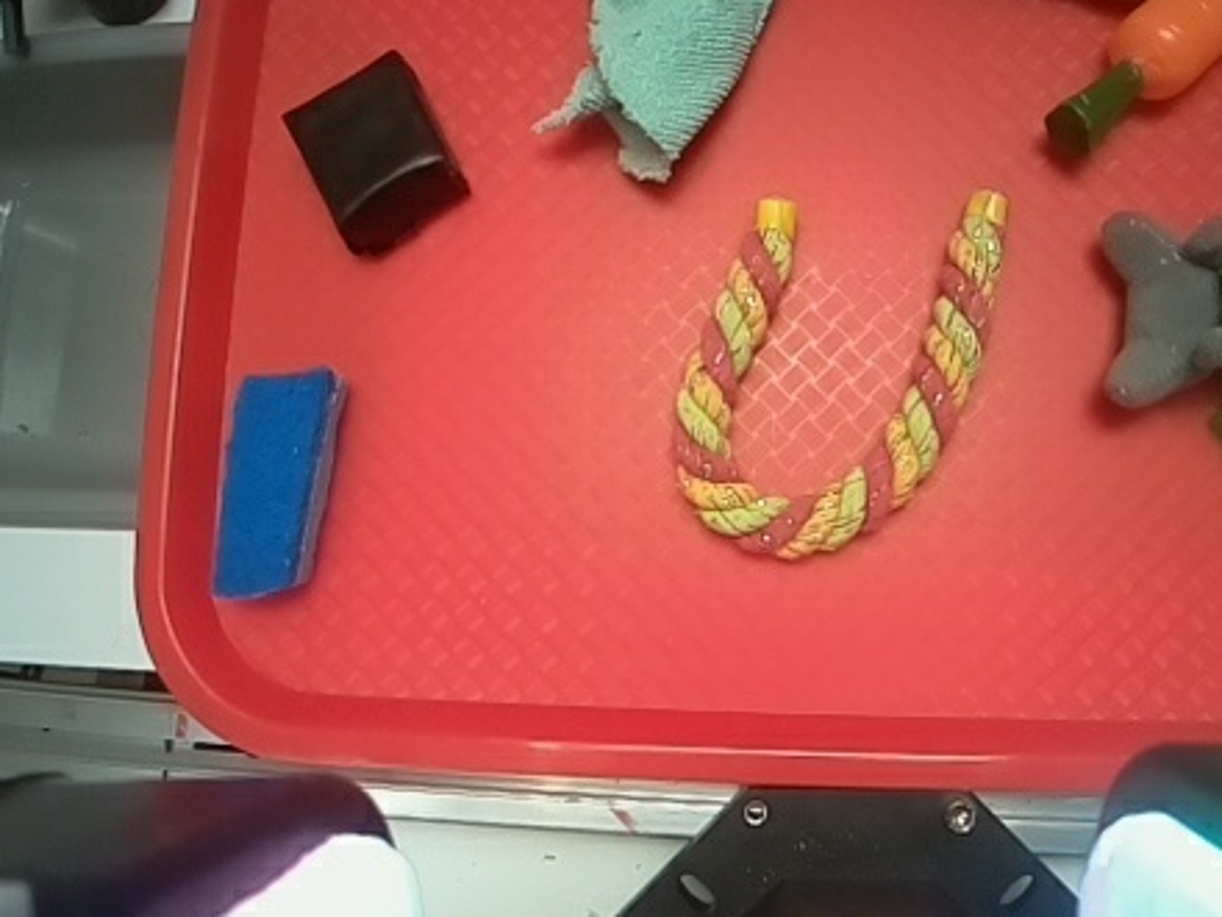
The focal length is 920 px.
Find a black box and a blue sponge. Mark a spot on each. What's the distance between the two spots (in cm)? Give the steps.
Black box: pixel (379, 151), depth ≈ 27.1 cm
Blue sponge: pixel (276, 476), depth ≈ 27.1 cm
Difference in the image plane ≈ 10.2 cm
Depth difference = 27.1 - 27.1 = 0.0 cm
Distance = sqrt(difference in the image plane^2 + depth difference^2) = sqrt(10.2^2 + 0.0^2) = 10.2 cm
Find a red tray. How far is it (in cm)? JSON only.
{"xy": [792, 654], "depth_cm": 27.4}
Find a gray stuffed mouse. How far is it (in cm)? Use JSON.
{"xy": [1215, 312], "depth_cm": 25.9}
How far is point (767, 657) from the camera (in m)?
0.274
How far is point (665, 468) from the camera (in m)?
0.281
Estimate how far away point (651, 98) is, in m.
0.269
